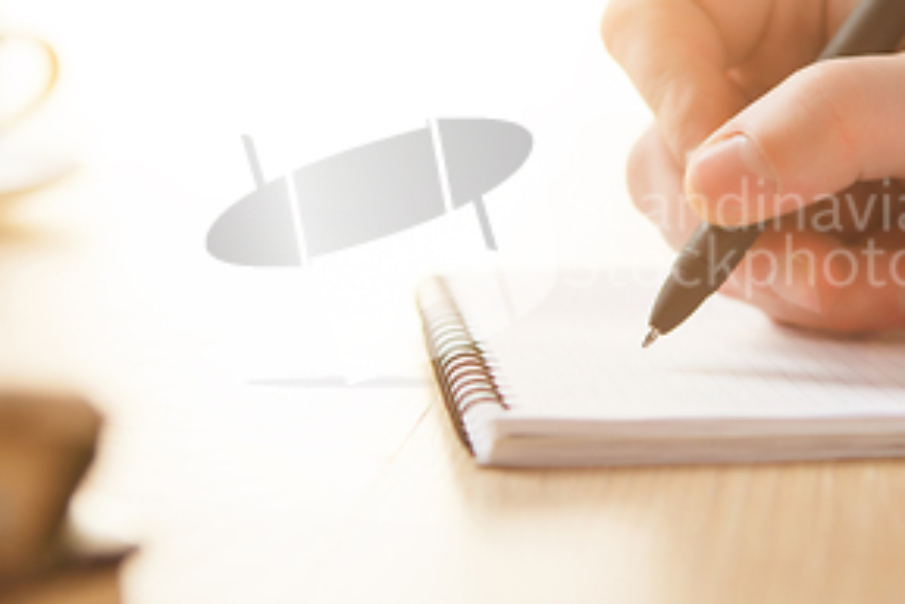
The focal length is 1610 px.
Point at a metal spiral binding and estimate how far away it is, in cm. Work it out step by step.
Pixel: (455, 355)
Edges: (427, 280), (468, 445)
Span in pixels = √((468 − 427)² + (445 − 280)²) = 170 px
True span ≈ 3.5 cm
Depth = focal length × true span ÷ span in pixels = 1610 × 3.5 ÷ 170 = 33.1 cm
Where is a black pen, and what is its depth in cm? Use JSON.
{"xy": [850, 42], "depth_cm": 39.0}
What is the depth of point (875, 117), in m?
0.359
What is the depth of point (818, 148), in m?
0.350
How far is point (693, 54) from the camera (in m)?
0.429
